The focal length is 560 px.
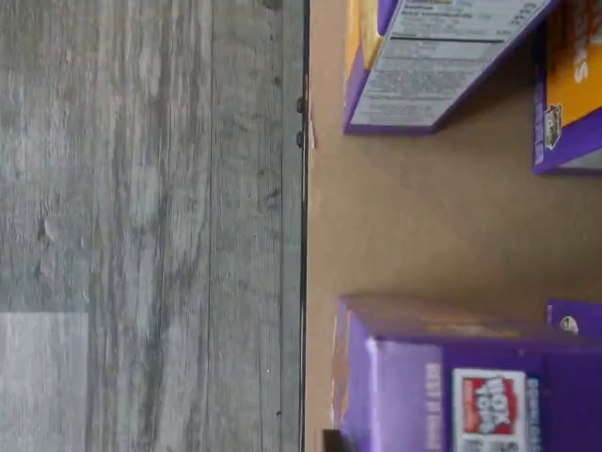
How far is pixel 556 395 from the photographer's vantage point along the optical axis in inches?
4.21

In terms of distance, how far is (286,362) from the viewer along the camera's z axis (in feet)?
1.208

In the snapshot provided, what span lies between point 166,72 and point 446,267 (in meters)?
0.222

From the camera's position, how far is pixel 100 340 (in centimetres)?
36.4

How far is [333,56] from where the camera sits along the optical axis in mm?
313

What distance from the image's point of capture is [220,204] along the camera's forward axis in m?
0.373

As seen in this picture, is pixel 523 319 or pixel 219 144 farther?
pixel 219 144

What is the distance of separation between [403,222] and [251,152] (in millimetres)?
123

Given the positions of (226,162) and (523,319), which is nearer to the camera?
(523,319)

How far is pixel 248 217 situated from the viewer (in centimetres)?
37.3

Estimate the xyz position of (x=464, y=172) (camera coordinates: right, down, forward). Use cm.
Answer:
(8.4, -3.4, 30.8)

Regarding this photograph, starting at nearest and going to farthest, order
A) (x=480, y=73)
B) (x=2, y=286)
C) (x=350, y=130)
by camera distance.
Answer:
(x=480, y=73), (x=350, y=130), (x=2, y=286)

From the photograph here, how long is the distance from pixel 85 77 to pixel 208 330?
7.23 inches

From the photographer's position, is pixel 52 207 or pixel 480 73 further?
pixel 52 207

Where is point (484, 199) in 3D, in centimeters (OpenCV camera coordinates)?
(9.5, -2.0, 30.8)

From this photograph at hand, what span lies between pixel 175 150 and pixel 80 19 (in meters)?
0.107

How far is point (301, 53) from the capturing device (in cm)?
38.2

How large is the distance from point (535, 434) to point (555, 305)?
0.206 m

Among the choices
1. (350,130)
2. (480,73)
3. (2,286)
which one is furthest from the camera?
(2,286)

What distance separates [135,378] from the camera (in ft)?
1.192

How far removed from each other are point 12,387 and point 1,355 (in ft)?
0.070

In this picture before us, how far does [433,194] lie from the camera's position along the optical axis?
1.009 ft

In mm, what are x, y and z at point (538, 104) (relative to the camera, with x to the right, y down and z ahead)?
(122, -70, 302)
